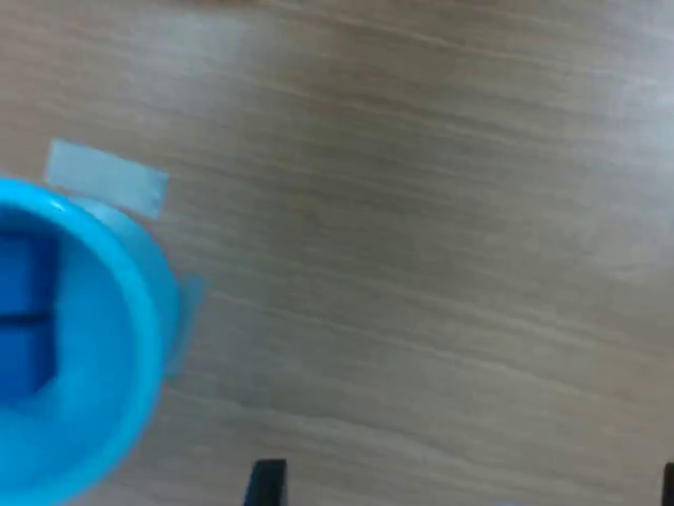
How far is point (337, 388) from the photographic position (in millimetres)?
262

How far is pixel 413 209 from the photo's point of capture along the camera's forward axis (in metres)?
0.255

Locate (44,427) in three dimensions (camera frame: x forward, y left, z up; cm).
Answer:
(22.5, 10.1, -6.0)

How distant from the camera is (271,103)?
24.7 cm

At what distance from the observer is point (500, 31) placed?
0.818ft

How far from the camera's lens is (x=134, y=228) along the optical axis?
0.234 m

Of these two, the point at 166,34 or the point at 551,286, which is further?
the point at 551,286

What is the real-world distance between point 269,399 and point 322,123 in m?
0.112

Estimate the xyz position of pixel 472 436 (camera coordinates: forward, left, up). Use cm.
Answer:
(26.8, -5.7, -7.5)

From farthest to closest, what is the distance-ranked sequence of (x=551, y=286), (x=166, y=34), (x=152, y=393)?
1. (x=551, y=286)
2. (x=166, y=34)
3. (x=152, y=393)

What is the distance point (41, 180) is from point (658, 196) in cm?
24.1

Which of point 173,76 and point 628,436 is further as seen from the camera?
point 628,436

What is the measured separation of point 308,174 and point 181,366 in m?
0.091

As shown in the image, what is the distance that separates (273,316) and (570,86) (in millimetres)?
147

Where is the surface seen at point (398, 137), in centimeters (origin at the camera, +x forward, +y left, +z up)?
(25.2, -2.5, 4.6)

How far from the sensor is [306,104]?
0.248m

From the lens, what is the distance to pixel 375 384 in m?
0.263

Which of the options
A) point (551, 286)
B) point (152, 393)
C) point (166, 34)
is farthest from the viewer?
point (551, 286)

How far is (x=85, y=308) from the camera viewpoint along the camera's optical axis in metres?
0.247

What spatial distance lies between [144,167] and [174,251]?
34 millimetres

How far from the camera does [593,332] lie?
266mm

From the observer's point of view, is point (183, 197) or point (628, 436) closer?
point (183, 197)
